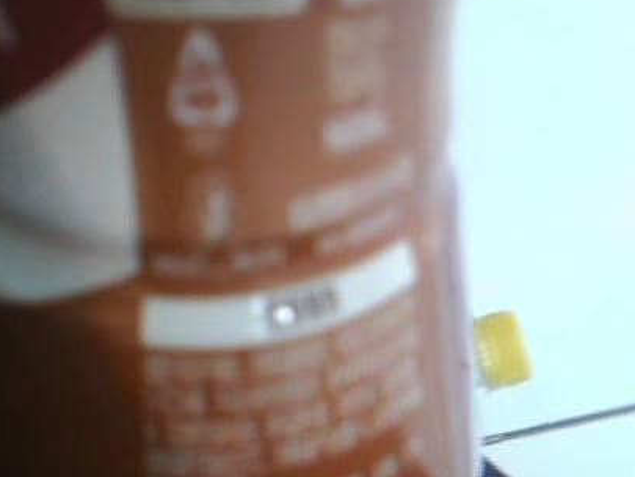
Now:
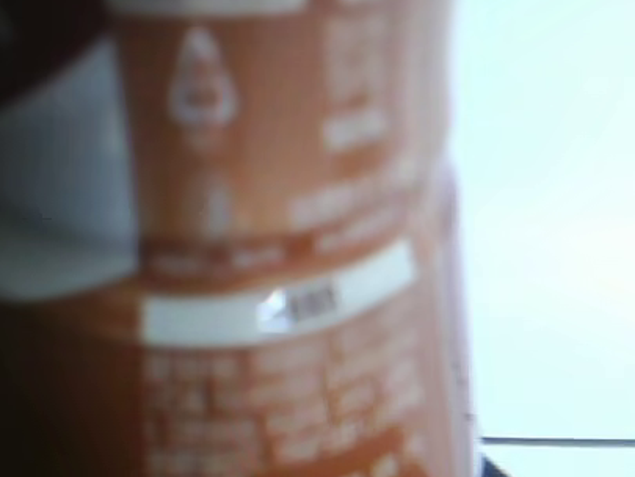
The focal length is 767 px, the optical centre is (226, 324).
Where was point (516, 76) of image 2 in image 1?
[530, 44]
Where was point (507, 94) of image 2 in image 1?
[526, 64]
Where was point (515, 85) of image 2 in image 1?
[531, 53]
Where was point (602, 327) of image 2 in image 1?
out of view
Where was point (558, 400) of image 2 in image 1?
out of view
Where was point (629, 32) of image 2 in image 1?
out of view
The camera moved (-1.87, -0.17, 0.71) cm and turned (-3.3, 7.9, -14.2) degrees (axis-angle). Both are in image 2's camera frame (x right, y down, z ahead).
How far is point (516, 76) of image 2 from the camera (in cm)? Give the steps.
Match in image 1: (530, 44)
Lens distortion: small
Corrected for the turn = (530, 44) rotated by (3.3, -7.9, 14.2) degrees = (481, 77)
Disparity in x = 481 - 516 = -35 px
Pixels from centre = 481 - 226 = 255 px
Depth = (focal length * move right - pixels from centre * move ahead) / disparity = (767 * (-1.87) - 255 * 0.71) / (-35) = (-1434.29 - 181.05) / (-35) = -1615.34 / (-35) = 46.2 cm
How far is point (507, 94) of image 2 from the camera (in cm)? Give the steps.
Match in image 1: (526, 64)
Lens distortion: small
Corrected for the turn = (526, 64) rotated by (3.3, -7.9, 14.2) degrees = (472, 95)
Disparity in x = 472 - 507 = -35 px
Pixels from centre = 472 - 226 = 246 px
Depth = (focal length * move right - pixels from centre * move ahead) / disparity = (767 * (-1.87) - 246 * 0.71) / (-35) = (-1434.29 - 174.66) / (-35) = -1608.95 / (-35) = 46.0 cm
